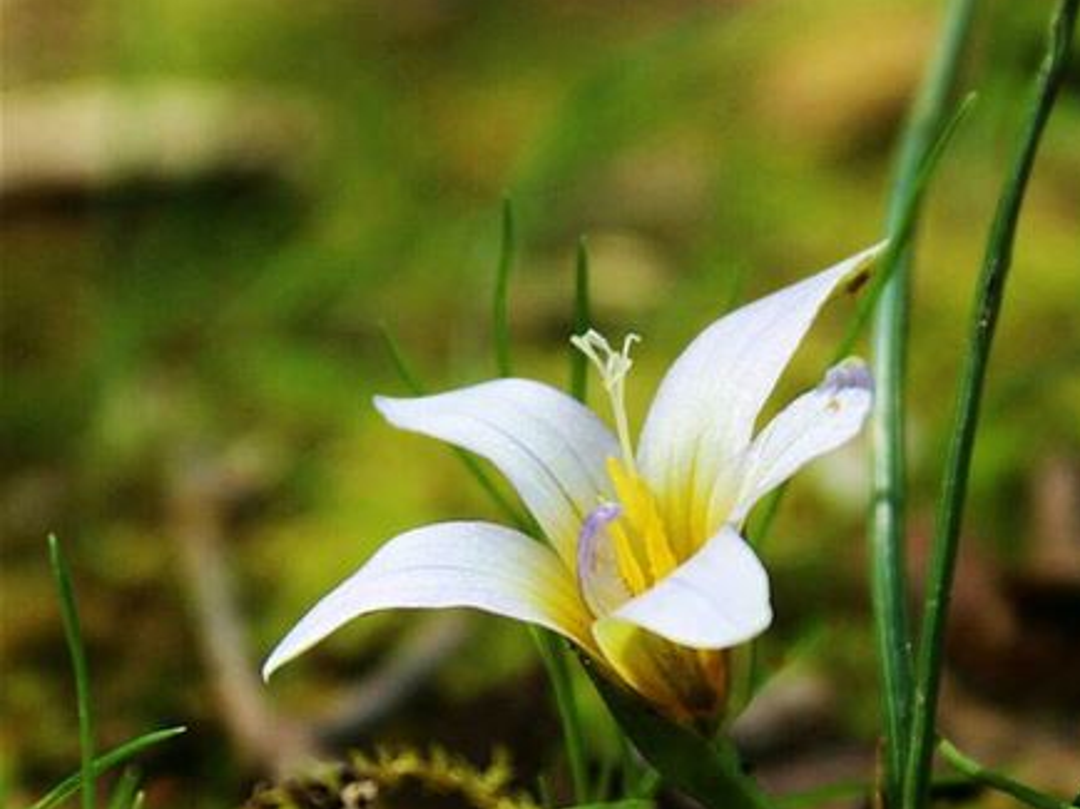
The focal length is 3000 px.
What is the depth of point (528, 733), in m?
0.214
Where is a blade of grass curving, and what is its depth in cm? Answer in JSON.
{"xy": [85, 777], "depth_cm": 16.1}
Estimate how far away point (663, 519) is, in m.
0.165
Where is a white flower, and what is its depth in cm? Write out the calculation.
Position in the image: (625, 501)
Edges: (267, 675), (864, 372)
Size in pixels = sqrt((864 - 267)^2 + (675 - 372)^2) = 669 px
Real size ≈ 3.6 cm
Distance from the camera = focal length * real size / size in pixels = 3000 * 3.6 / 669 = 16.1 cm
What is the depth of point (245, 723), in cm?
22.1
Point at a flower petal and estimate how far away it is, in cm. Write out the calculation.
Position in the image: (449, 583)
Edges: (272, 650), (566, 571)
Size in pixels = sqrt((566 - 272)^2 + (650 - 571)^2) = 304 px
Real size ≈ 1.6 cm
Distance from the camera = focal length * real size / size in pixels = 3000 * 1.6 / 304 = 15.8 cm
